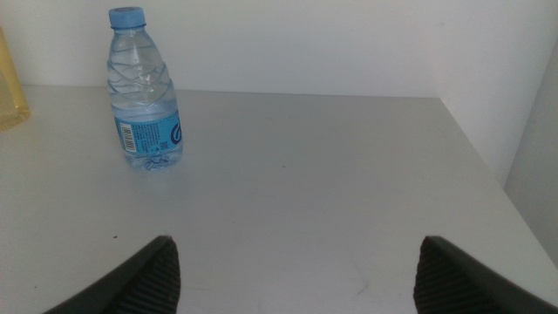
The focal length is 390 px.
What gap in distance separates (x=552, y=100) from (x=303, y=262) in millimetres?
489

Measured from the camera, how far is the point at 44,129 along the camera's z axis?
0.520 meters

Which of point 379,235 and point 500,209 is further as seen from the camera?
point 500,209

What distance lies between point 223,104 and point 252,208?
26.6 cm

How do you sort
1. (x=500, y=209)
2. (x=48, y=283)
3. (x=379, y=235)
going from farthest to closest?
(x=500, y=209) → (x=379, y=235) → (x=48, y=283)

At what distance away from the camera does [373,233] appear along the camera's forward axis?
0.345 meters

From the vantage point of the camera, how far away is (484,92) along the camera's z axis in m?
0.615

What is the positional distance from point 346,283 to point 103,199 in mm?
245

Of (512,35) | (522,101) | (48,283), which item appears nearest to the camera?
(48,283)

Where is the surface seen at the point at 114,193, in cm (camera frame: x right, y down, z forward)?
(-15.9, 3.4, 39.6)

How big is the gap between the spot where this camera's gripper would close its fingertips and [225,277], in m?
0.195

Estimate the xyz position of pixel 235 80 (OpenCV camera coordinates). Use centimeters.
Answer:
(-6.0, -12.5, 62.8)

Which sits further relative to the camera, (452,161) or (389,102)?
(389,102)

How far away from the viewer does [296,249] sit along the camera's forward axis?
32.8 cm

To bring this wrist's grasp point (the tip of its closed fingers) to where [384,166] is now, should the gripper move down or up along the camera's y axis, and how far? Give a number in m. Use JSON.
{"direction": "up", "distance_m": 0.024}

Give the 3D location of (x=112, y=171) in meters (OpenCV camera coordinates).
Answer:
(-0.176, 0.014, 0.431)

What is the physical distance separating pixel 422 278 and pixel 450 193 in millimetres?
317

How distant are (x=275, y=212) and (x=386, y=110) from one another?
297 mm

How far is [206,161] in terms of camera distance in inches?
17.79

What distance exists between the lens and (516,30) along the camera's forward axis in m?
0.564

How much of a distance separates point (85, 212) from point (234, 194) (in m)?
0.139

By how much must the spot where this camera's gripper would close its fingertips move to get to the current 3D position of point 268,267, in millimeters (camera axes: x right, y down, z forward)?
(-12, 53, 191)

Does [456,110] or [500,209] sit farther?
[456,110]

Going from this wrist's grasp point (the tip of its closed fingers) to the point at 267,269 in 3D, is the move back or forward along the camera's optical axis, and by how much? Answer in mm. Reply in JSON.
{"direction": "forward", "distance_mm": 188}

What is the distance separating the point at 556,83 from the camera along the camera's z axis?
56.2cm

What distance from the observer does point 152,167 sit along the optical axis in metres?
0.428

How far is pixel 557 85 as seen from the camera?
562mm
